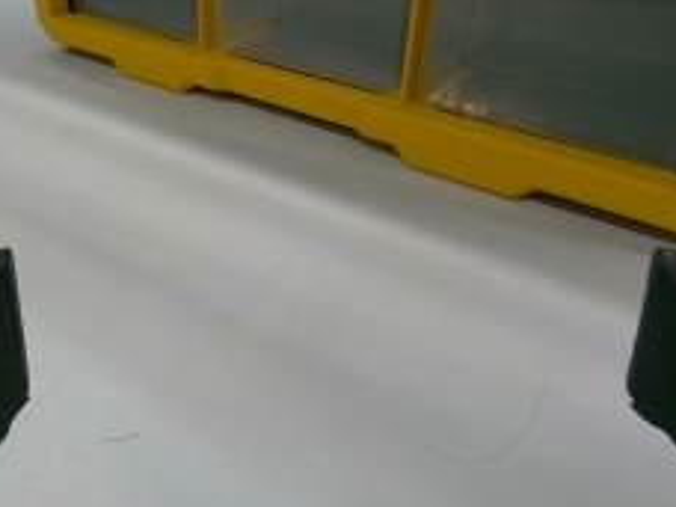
What's the as-the-crow-flies distance from point (x=517, y=60) to point (x=309, y=143)?
1: 2.3 centimeters
2: 10.0 centimeters
3: 4.8 centimeters
4: 20.8 centimeters
2

What's the as-the-crow-flies distance from point (x=176, y=54) to point (x=455, y=108)?
1: 15.5 centimeters
2: 11.0 centimeters
1

What's the as-the-crow-flies distance from point (x=443, y=392) to point (x=167, y=487)?
1: 4.2 centimeters
2: 7.9 centimeters
2

Can you tell me which is farther away, point (x=167, y=487) or point (x=517, y=60)?
1: point (x=167, y=487)
2: point (x=517, y=60)
2

